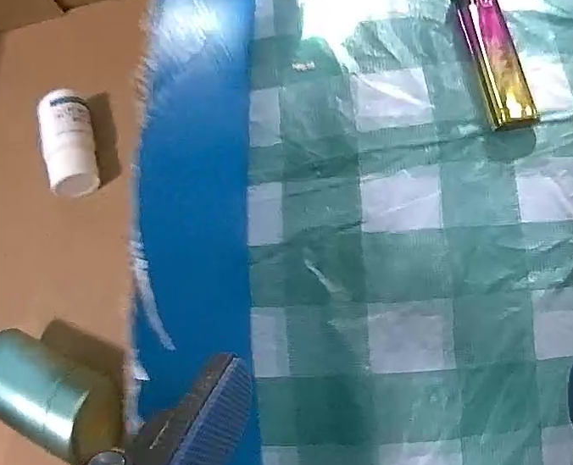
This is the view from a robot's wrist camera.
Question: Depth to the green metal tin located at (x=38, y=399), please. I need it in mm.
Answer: Around 191 millimeters.

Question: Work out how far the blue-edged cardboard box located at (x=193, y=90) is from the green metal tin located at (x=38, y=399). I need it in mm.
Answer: Around 138 millimeters.

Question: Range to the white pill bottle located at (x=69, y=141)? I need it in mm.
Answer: Around 231 millimeters.

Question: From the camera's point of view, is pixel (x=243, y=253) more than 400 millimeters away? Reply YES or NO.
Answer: NO.

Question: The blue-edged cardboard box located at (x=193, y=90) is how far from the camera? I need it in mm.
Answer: Around 162 millimeters.

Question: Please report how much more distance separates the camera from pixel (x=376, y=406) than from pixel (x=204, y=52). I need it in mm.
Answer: Around 28 millimeters.

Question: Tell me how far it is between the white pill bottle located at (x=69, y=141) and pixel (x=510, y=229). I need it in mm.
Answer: Around 205 millimeters.

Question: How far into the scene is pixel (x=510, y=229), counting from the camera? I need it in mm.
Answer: Around 205 millimeters.

